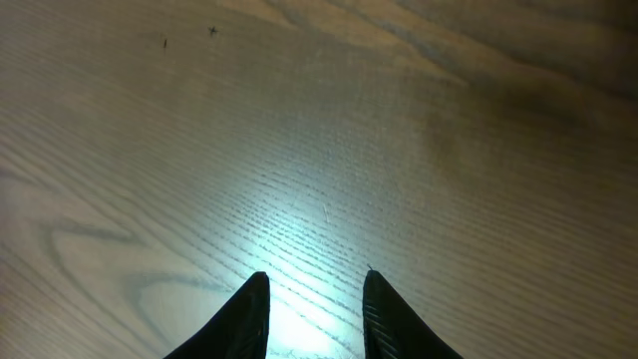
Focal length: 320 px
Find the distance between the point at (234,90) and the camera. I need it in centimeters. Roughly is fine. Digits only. 22
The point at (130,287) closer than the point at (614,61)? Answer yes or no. No.
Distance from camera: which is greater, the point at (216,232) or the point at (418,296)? point at (216,232)
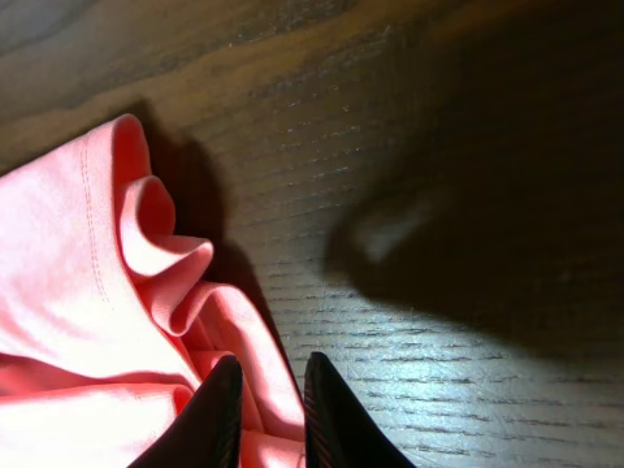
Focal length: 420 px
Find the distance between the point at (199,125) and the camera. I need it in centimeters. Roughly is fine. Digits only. 12
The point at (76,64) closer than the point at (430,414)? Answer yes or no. No.
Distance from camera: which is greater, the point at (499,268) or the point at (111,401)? point at (111,401)
